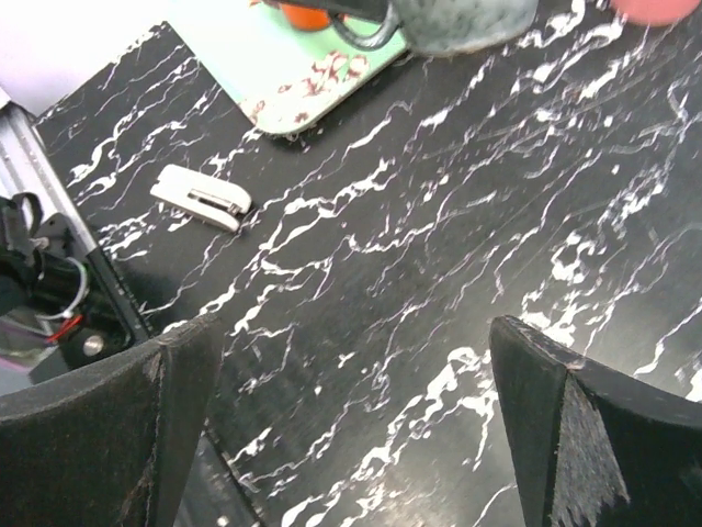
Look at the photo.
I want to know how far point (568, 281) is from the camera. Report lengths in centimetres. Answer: About 37.5 cm
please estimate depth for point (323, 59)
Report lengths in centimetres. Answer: About 52.0 cm
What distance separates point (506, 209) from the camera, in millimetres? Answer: About 411 mm
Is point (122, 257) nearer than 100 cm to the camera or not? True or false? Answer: True
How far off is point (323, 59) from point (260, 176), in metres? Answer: About 0.148 m
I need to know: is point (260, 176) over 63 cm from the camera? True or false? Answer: False
